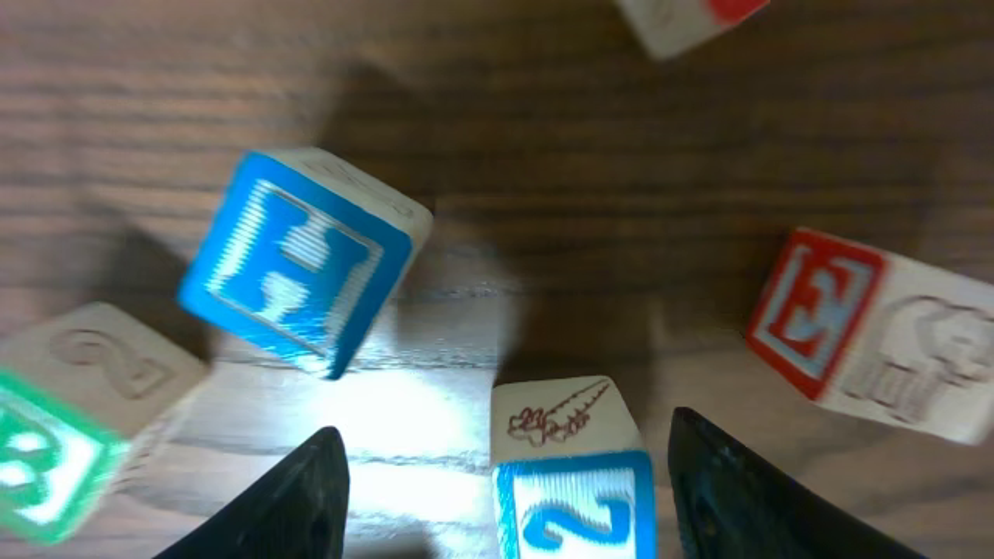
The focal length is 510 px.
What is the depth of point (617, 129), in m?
0.107
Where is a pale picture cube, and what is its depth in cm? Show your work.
Location: (575, 496)
Opposite edges: (494, 477), (652, 464)
Size in the image = sqrt((652 - 494)^2 + (477 - 464)^2) = 159 px
Real size ≈ 2.9 cm
Distance from the camera = focal length * real size / size in the image = 510 * 2.9 / 159 = 9.3 cm
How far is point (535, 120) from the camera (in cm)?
10.6
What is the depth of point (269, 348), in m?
0.086
